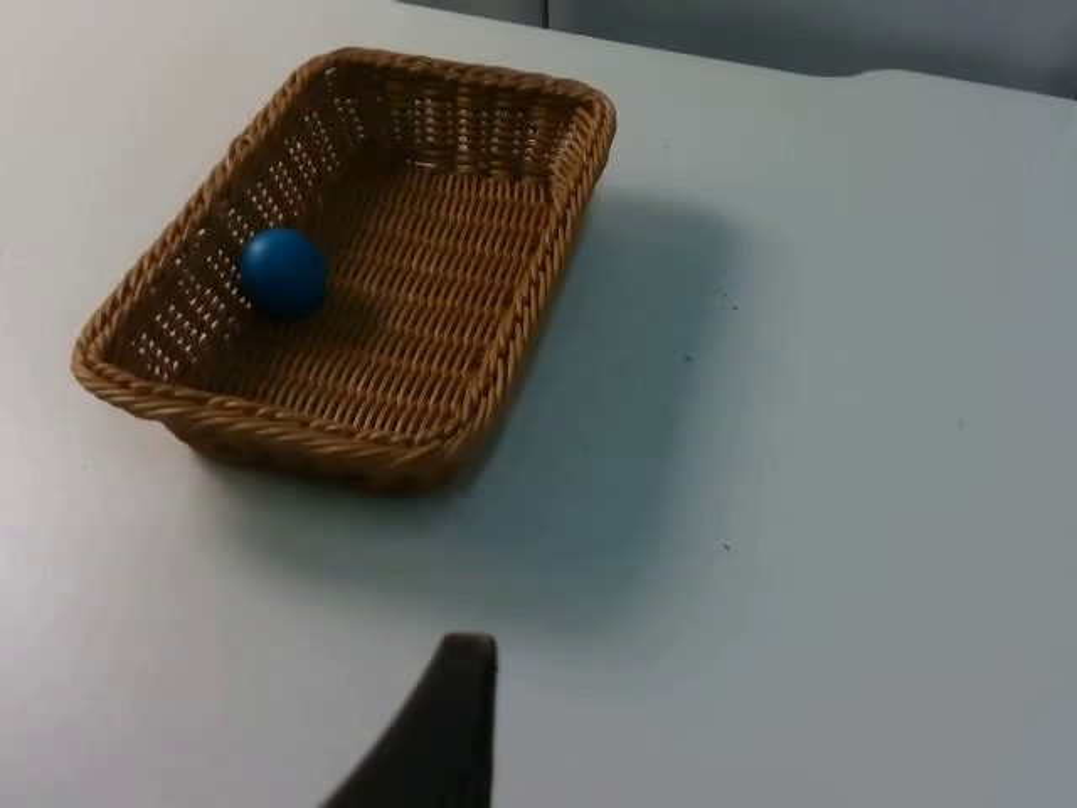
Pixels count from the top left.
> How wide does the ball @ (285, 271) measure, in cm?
Around 4 cm.
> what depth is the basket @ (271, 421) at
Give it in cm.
Around 42 cm.
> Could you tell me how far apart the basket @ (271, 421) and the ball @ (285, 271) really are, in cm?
Around 12 cm.
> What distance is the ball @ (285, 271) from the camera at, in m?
Around 0.51 m.
